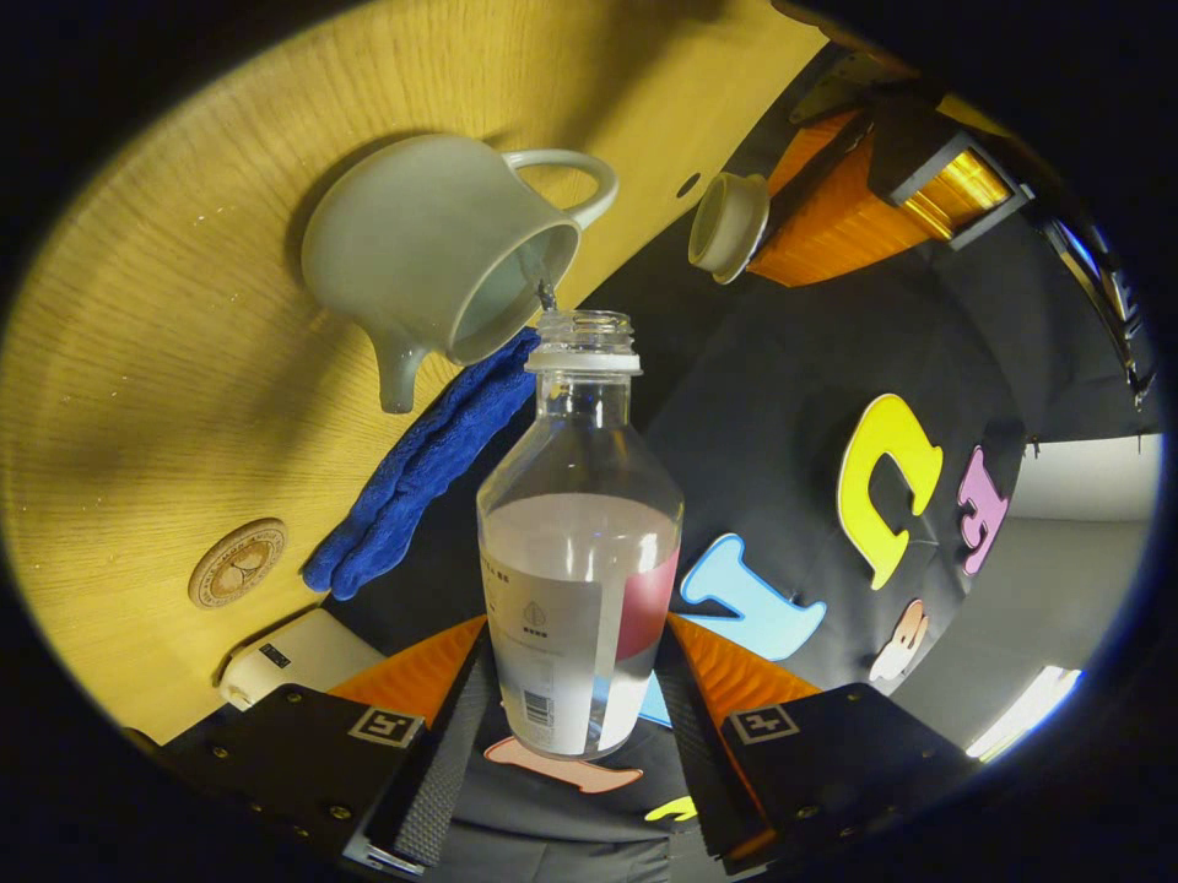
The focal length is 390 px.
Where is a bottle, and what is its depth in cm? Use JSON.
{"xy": [577, 498], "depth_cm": 8.7}
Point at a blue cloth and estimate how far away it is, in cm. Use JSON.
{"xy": [365, 547], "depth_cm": 31.0}
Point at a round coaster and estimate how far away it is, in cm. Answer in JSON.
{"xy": [255, 543], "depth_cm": 18.6}
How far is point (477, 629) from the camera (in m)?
0.119
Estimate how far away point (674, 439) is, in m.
0.469
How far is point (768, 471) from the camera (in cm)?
47.3
